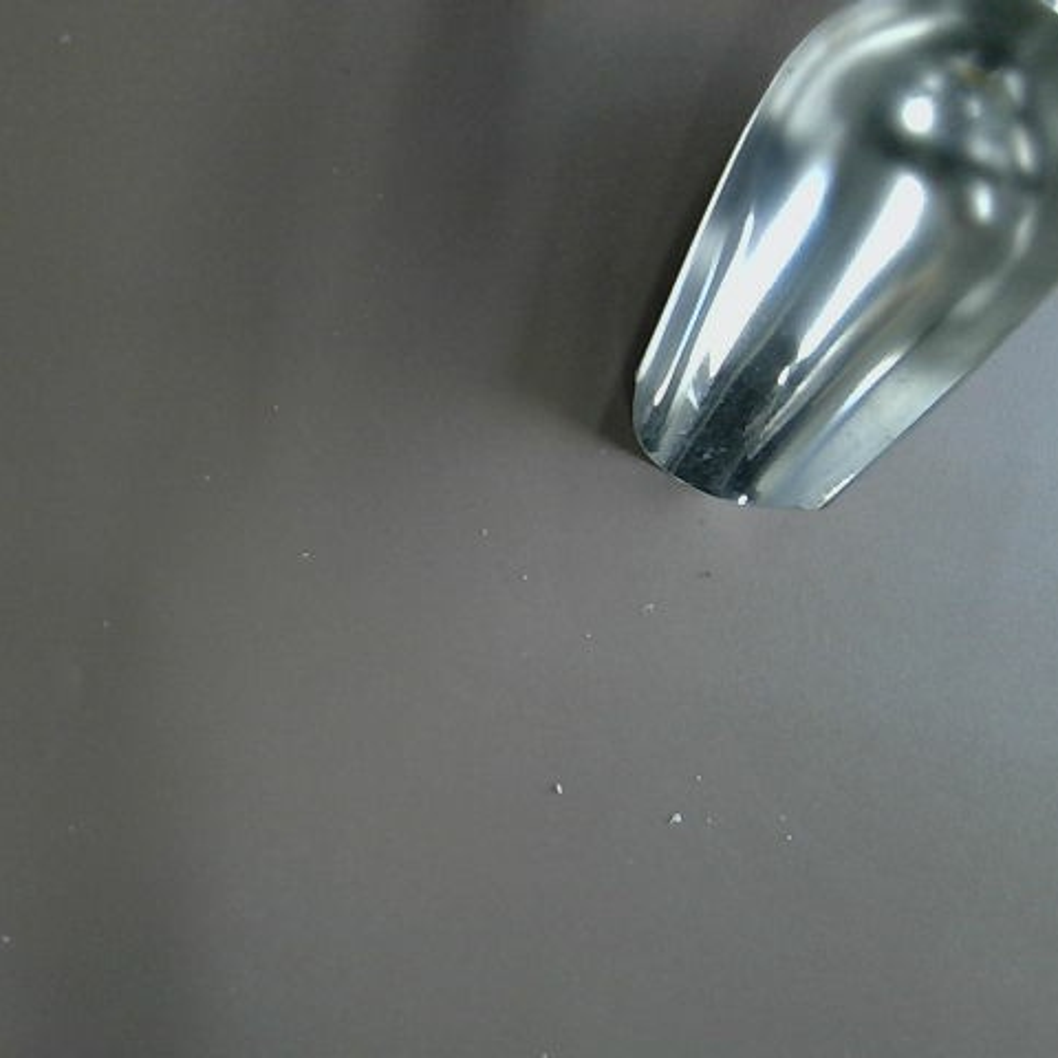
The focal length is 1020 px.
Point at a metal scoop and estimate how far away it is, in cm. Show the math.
Pixel: (902, 203)
Opposite edges: (730, 166), (1025, 313)
Size in the image = √((1025 - 730)² + (313 - 166)²) = 330 px
Physical size ≈ 9.2 cm
Distance from the camera = focal length · physical size / size in the image = 1020 · 9.2 / 330 = 28.4 cm
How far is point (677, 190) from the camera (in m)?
0.30
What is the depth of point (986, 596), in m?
0.32
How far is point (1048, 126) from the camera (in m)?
0.27
